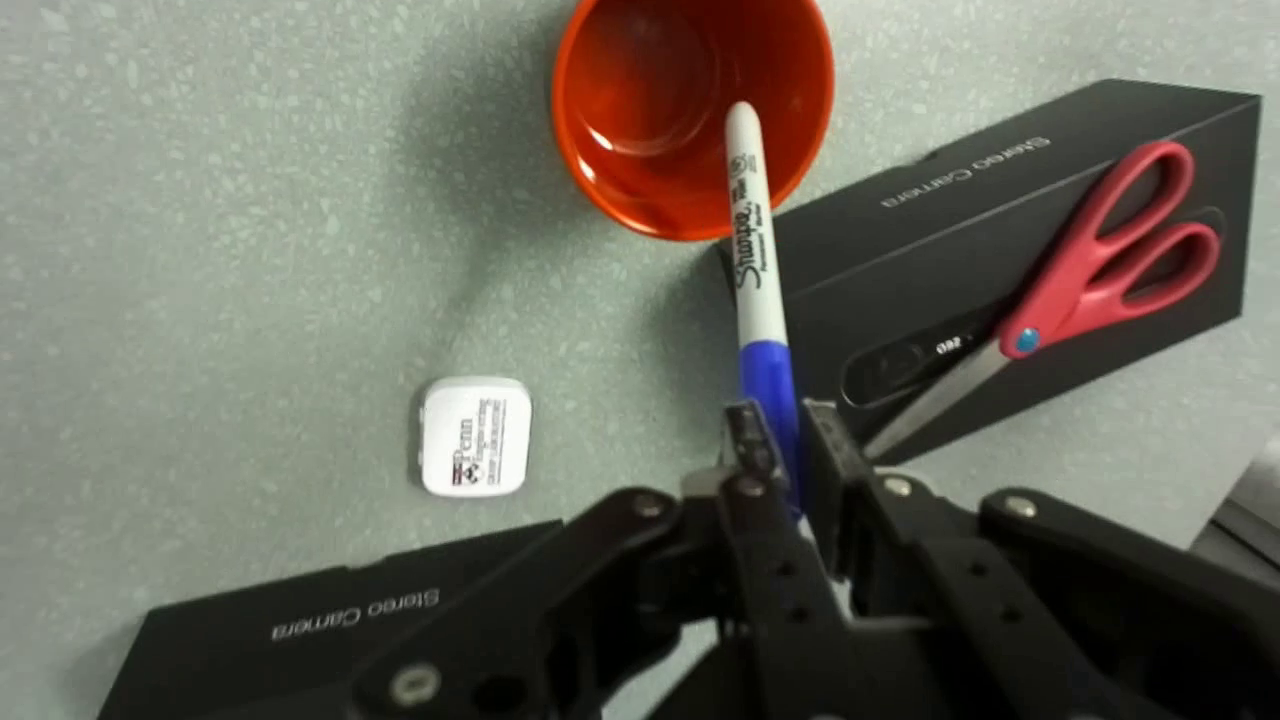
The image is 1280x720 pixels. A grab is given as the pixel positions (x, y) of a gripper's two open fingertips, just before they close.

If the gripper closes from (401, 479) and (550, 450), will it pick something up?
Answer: Yes

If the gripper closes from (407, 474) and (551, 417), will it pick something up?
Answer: Yes

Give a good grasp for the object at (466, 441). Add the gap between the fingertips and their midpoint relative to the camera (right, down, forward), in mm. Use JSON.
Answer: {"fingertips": [[395, 431], [549, 428]], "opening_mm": 71, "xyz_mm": [-81, 32, 349]}

